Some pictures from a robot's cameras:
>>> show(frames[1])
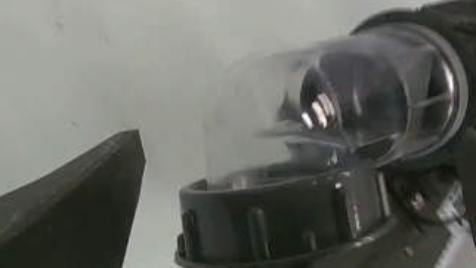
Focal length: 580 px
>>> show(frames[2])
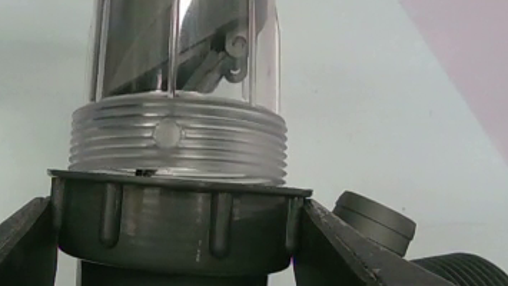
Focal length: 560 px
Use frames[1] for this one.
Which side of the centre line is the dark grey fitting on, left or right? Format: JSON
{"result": "right"}
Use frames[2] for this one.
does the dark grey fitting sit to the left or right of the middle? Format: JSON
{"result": "left"}
